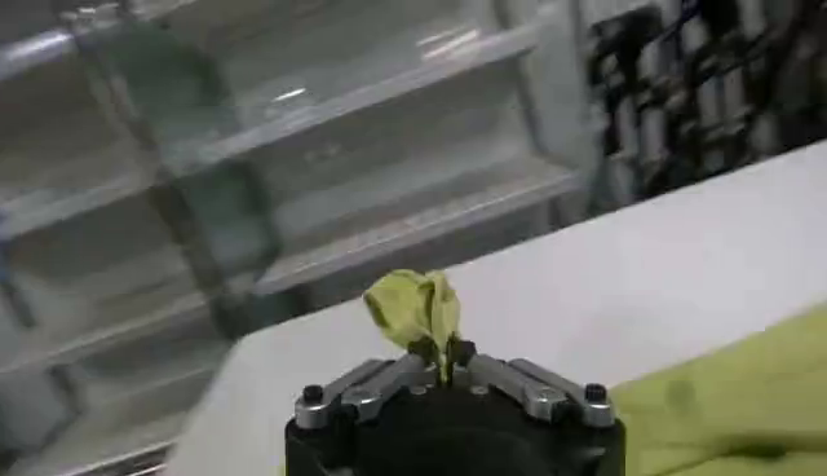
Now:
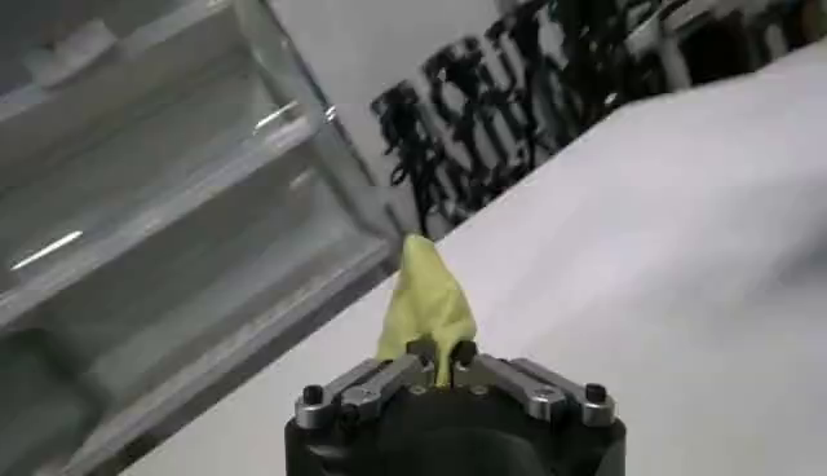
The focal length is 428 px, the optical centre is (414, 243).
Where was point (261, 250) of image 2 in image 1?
[439, 149]
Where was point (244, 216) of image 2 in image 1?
[434, 112]
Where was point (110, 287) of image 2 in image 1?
[307, 146]
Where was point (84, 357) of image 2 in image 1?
[275, 198]
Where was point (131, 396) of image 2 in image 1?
[305, 244]
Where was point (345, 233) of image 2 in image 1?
[523, 155]
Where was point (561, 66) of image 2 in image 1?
out of view
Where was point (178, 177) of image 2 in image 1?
[386, 59]
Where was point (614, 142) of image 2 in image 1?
out of view
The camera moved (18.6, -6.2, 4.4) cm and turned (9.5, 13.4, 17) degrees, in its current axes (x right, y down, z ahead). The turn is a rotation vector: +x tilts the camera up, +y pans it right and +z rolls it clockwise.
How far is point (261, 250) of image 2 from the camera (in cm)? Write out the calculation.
In image 1: (439, 149)
Lens distortion: small
Corrected for the turn = (439, 149) rotated by (-9.5, -13.4, -17) degrees = (322, 231)
Disparity in x = 322 − 261 = 61 px
Pixels from centre = 322 − 414 = -92 px
Depth = (focal length × move right − pixels from centre × move ahead) / disparity = (428 × 18.6 − (-92) × 4.4) / 61 = (7960.8 − (-404.8)) / 61 = 8365.6 / 61 = 137.1 cm
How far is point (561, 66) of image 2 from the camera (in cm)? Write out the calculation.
In image 1: out of view, so can't triangulate
Depth ≈ 142.2 cm
